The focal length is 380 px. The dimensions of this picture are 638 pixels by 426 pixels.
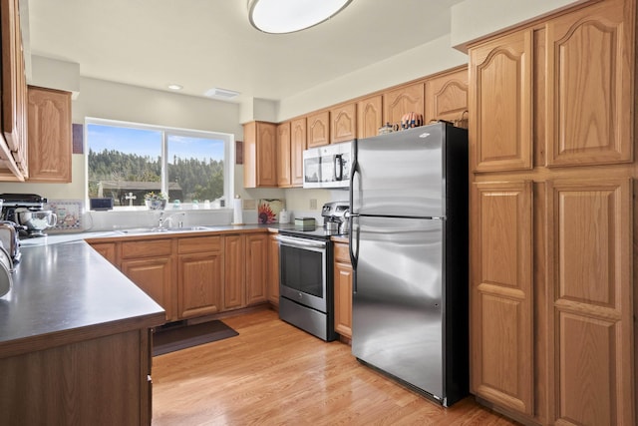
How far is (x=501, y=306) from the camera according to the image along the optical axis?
2.06 metres

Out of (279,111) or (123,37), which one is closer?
(123,37)

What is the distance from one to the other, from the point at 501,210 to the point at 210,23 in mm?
2136

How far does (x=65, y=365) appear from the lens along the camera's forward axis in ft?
3.13

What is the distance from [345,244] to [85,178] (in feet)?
8.46

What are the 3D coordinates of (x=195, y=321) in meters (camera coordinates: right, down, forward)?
(-1.19, 1.05, 3.67)

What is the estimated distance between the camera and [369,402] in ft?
7.38

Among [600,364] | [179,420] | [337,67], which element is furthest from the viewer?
[337,67]

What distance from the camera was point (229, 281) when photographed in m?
3.82

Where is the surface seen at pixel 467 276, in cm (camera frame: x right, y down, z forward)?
(90, 39, 231)

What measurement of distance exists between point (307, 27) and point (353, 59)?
43.4 inches

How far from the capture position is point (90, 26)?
2.54 metres

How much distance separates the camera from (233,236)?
384 cm

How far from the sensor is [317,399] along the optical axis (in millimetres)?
2277

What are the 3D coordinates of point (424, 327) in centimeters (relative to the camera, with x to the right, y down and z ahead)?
(63, 69, 227)

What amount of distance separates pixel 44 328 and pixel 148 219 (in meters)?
3.24

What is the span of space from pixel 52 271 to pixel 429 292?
1.92 m

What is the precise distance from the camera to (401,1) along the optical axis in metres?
2.23

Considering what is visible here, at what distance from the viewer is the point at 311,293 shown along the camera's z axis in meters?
3.33

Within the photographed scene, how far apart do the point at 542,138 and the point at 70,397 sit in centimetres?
216

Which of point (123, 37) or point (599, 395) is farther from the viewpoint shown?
point (123, 37)

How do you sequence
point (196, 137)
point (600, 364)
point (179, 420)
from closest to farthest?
point (600, 364), point (179, 420), point (196, 137)

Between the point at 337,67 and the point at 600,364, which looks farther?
the point at 337,67
